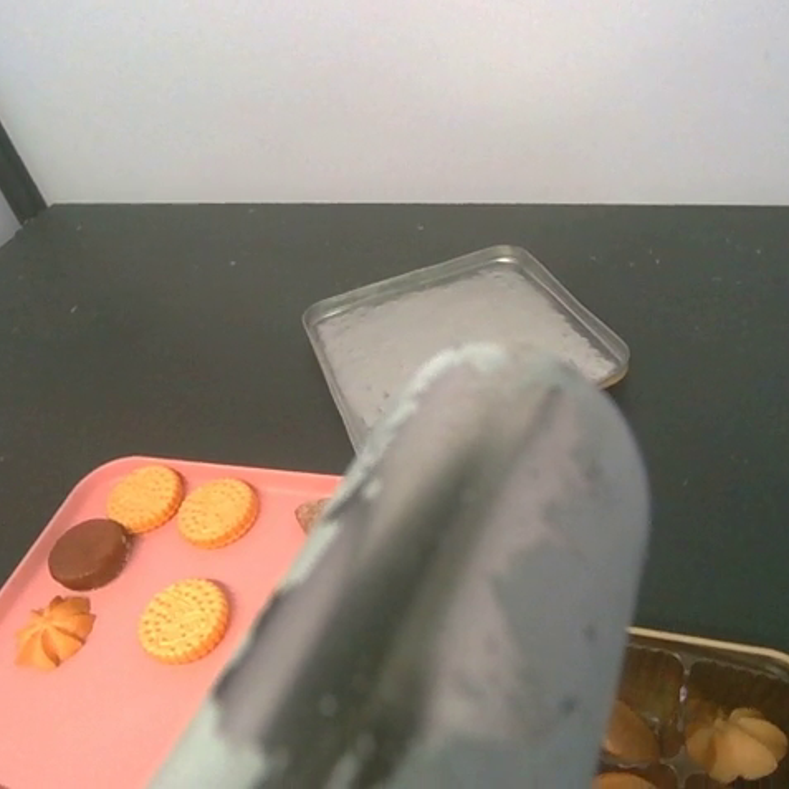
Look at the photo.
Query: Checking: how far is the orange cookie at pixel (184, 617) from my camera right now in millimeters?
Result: 373mm
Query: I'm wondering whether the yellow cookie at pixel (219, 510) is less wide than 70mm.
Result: yes
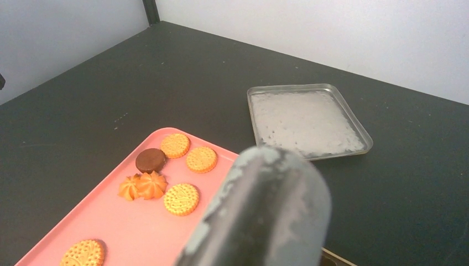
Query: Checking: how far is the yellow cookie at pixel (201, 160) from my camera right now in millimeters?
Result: 371mm
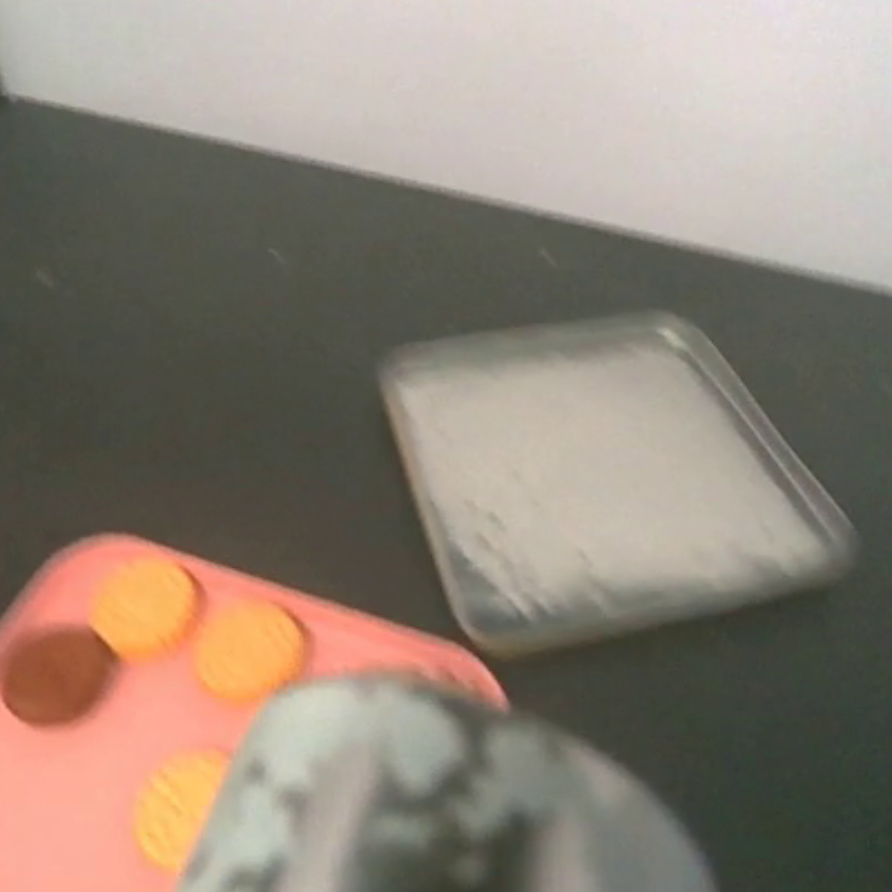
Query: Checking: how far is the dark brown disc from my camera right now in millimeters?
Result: 404mm
